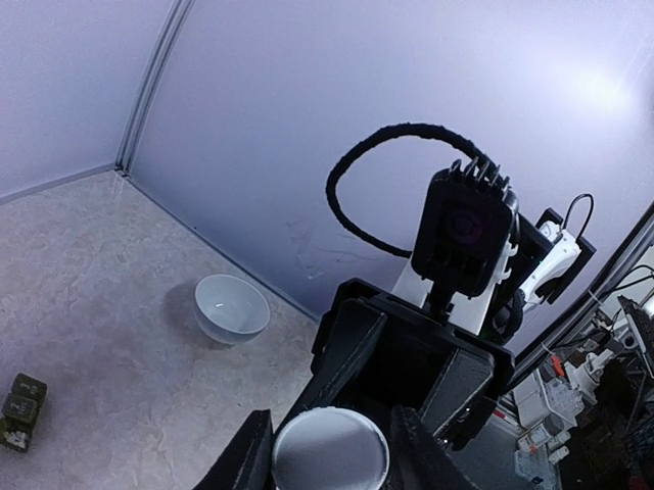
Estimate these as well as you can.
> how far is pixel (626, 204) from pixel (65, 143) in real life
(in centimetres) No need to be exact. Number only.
110
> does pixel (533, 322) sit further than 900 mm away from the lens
No
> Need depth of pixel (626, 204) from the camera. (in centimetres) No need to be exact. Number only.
51
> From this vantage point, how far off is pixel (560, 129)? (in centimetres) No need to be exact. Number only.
51
